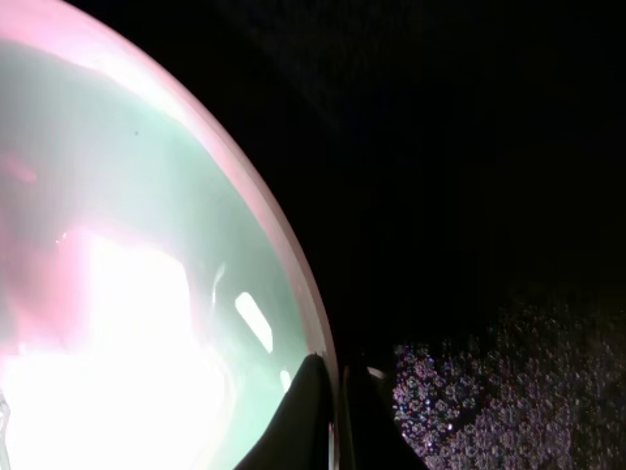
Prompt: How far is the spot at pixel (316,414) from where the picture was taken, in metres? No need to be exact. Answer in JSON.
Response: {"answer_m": 0.07}

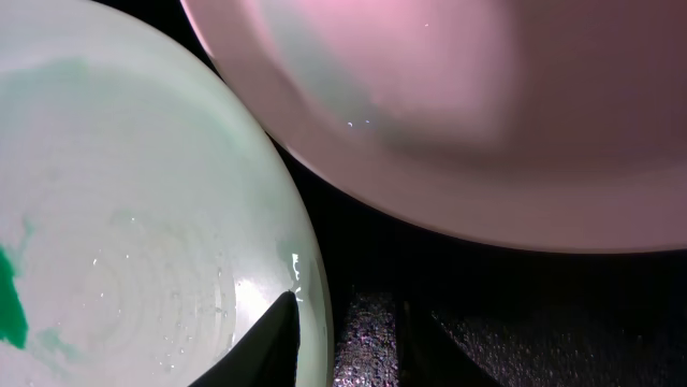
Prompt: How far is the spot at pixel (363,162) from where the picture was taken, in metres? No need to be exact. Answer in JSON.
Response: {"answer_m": 0.09}

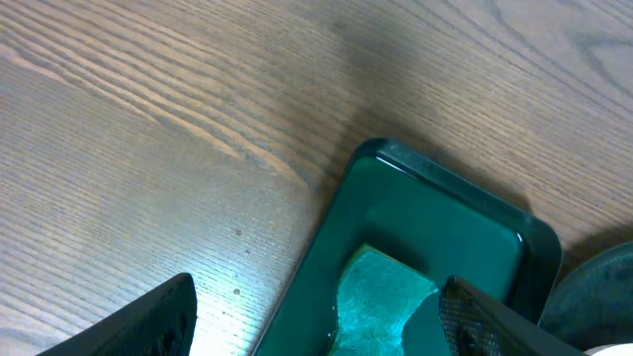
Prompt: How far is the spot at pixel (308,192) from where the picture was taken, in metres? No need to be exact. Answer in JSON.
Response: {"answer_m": 0.28}

